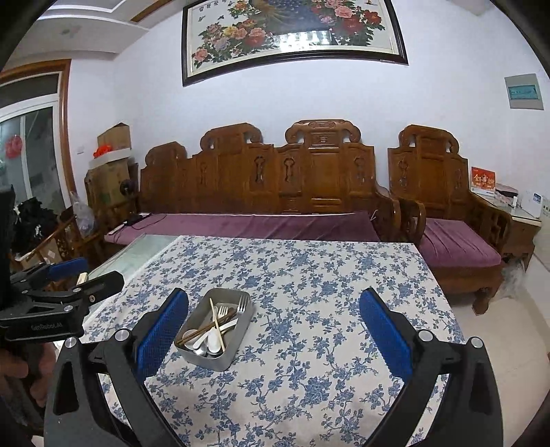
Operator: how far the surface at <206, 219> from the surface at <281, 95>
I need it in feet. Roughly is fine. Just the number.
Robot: 3
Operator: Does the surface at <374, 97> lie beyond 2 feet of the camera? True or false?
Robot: True.
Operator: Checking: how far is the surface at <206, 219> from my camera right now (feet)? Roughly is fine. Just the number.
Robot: 5
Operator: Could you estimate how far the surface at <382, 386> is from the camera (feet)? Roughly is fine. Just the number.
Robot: 1
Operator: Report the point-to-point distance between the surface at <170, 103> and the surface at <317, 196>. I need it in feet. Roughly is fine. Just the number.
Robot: 5
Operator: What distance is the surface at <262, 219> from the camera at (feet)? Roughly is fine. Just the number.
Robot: 5
